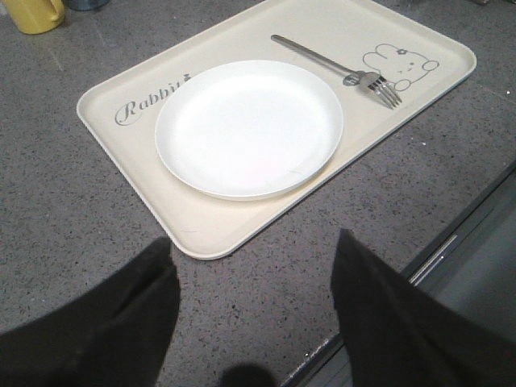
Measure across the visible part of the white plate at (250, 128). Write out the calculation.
Actual size ≈ 18.1 cm
Edges: (156, 130), (342, 130)
Apparent size = 342 - 156 = 186 px
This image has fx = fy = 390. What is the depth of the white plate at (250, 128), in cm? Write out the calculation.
Depth = focal length · actual size / apparent size = 390 · 18.1 / 186 = 38.0 cm
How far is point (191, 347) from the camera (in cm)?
28.3
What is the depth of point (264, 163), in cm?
37.1
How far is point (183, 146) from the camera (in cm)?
39.4
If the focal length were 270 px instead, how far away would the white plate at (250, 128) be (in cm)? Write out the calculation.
Depth = focal length · actual size / apparent size = 270 · 18.1 / 186 = 26.3 cm
